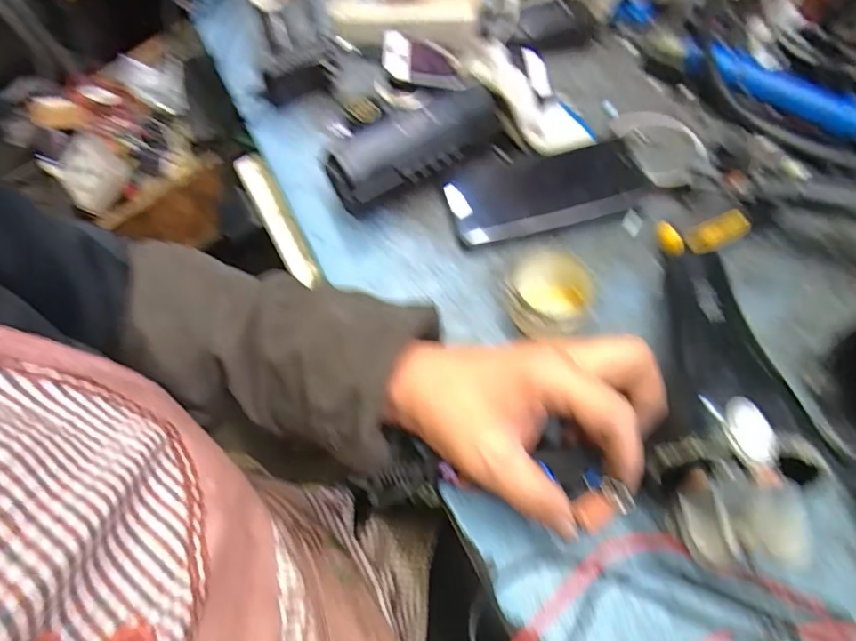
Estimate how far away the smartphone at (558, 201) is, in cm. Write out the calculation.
Opposite edges: (449, 212), (642, 170)
Physical size across the line of sight ≈ 16.6 cm
Size in the image = sqrt((642 - 449)^2 + (212 - 170)^2) = 198 px
Focal length ≈ 500 px
Depth = focal length * physical size / size in the image = 500 * 16.6 / 198 = 41.9 cm
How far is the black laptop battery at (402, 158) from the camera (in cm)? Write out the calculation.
Opposite edges: (331, 186), (496, 103)
Physical size across the line of sight ≈ 15.7 cm
Size in the image = sqrt((496 - 331)^2 + (186 - 103)^2) = 185 px
Depth = focal length * physical size / size in the image = 500 * 15.7 / 185 = 42.4 cm
